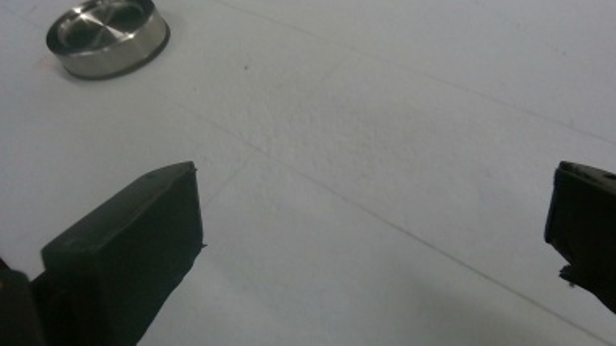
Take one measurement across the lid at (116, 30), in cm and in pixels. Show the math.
Real span ≈ 6.7 cm
Edge pixels: (58, 60), (156, 11)
Span in the image = √((156 - 58)² + (60 - 11)²) = 110 px
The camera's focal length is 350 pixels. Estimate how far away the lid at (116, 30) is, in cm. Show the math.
Depth = focal length · real span / span in the image = 350 · 6.7 / 110 = 21.3 cm
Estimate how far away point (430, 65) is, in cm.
21.0
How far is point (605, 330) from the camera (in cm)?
12.4
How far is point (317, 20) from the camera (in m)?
0.25
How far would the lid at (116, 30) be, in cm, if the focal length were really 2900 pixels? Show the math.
Depth = focal length · real span / span in the image = 2900 · 6.7 / 110 = 176.6 cm
